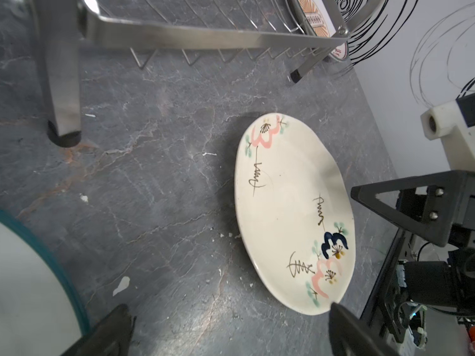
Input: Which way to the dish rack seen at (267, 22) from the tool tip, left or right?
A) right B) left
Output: A
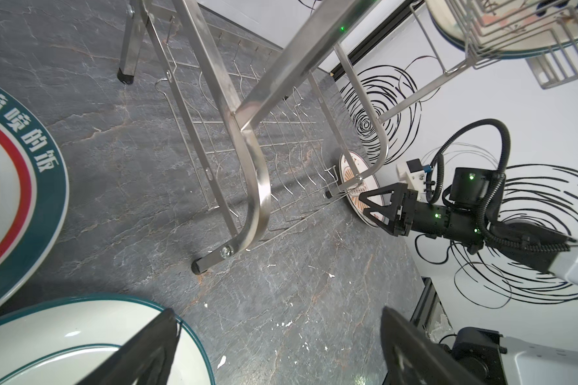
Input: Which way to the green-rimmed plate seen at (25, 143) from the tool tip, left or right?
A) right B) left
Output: B
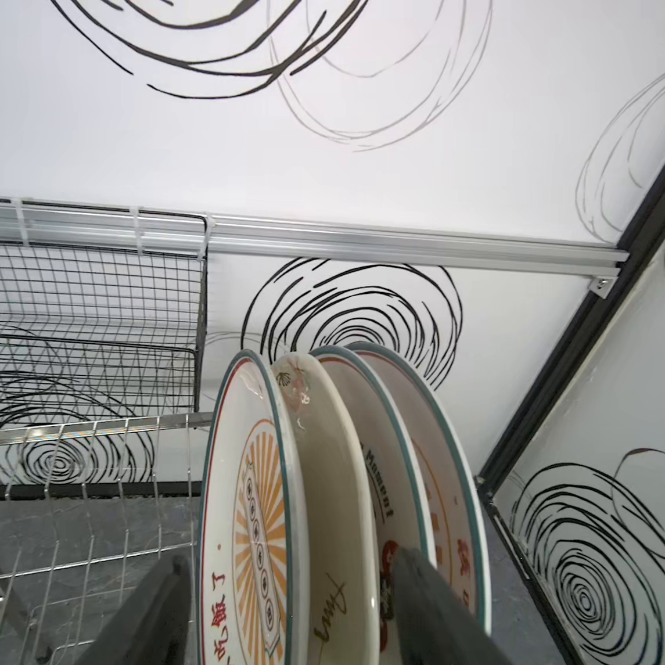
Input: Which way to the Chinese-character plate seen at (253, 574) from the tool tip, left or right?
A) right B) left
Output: B
